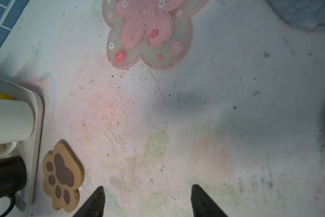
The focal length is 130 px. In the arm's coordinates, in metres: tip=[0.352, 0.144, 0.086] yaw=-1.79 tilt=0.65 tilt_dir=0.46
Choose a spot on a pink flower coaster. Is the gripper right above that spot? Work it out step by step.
Pink flower coaster: at (148, 33)
Where the gripper would land: (170, 163)
Gap right in the picture: about -0.029 m
Gap up in the picture: about 0.156 m
Picture right, in the arm's axes = (cos(yaw), sin(yaw)) = (cos(-1.79), sin(-1.79)) = (-0.217, -0.976)
Picture up, in the arm's axes = (-sin(yaw), cos(yaw)) = (0.976, -0.217)
Move = gap right * picture right + gap up * picture up = -0.029 * (-0.217, -0.976) + 0.156 * (0.976, -0.217) = (0.159, -0.006) m
New position = tip + move = (0.352, 0.144) + (0.159, -0.006) = (0.511, 0.138) m
Length of the move = sqrt(0.159^2 + (-0.006)^2) = 0.159 m
Lined up (within 0.02 m)? 0.159 >= 0.02, so no
